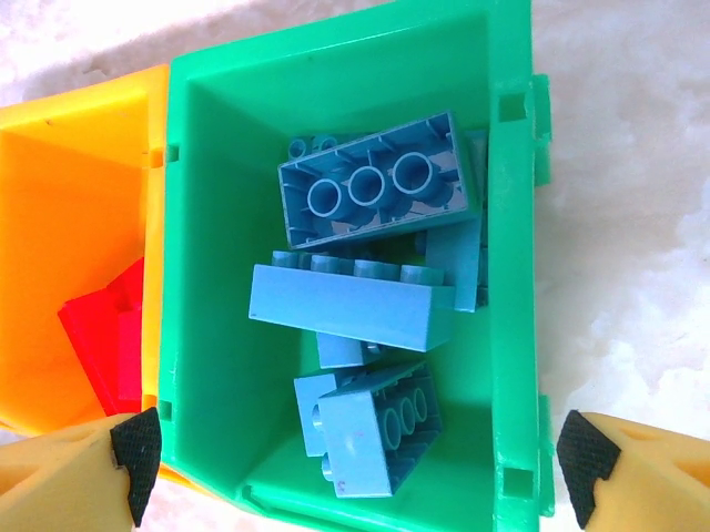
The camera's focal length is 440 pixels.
Prompt: how far till the fingertips are even with the blue lego @ x=393, y=305
I need it in centimetres.
Response: Roughly 4.3 centimeters

Prompt: Gripper needs to go left or right to reach the blue plastic brick @ x=401, y=180?
Response: Right

Prompt: left or right to line up w/ the blue lego @ x=393, y=305?
Response: Right

